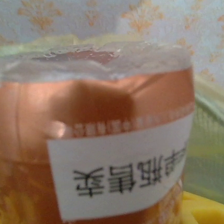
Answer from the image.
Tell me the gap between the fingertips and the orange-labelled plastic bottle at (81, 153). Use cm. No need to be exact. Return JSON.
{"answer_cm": 6}
